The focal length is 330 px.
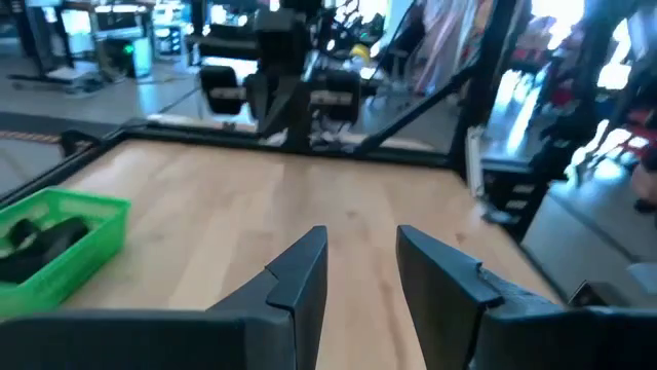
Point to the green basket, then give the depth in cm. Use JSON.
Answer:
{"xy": [76, 256], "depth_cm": 34.3}

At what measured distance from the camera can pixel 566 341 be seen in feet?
0.13

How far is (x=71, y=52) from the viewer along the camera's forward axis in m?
3.59

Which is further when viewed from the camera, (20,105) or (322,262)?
(20,105)

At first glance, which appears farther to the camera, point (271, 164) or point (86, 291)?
point (271, 164)

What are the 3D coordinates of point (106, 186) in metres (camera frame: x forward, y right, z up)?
(0.495, -0.338, 0.002)

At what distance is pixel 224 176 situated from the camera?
577 mm

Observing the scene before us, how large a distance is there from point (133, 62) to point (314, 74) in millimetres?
4283

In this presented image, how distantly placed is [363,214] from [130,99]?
11.881 feet

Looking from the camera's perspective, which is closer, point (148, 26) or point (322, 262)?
point (322, 262)

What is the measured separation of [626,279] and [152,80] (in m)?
4.72

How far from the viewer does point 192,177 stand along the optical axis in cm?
55.9

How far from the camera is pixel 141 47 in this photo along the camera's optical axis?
3.77m

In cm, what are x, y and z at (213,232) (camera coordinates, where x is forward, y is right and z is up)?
(44.3, -15.8, -5.9)

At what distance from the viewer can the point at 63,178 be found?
52.9 cm

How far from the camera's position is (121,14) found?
359.1cm

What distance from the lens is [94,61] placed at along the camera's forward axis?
11.974ft

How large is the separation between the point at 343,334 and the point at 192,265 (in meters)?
0.19
